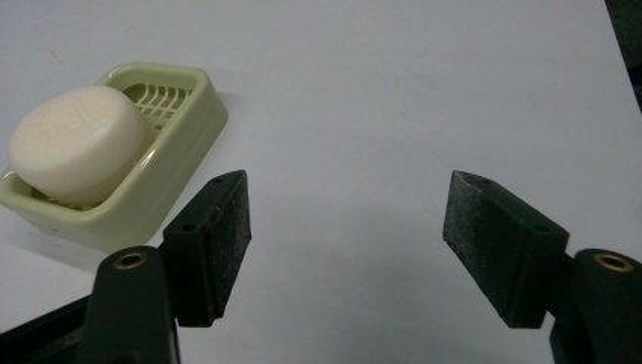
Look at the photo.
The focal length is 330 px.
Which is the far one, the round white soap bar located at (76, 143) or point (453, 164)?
point (453, 164)
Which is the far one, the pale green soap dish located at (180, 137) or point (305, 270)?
the pale green soap dish located at (180, 137)
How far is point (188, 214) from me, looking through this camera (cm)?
7.5 cm
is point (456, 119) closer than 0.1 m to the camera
nope
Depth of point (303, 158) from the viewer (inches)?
8.0 in
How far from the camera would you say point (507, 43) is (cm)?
24.4 cm
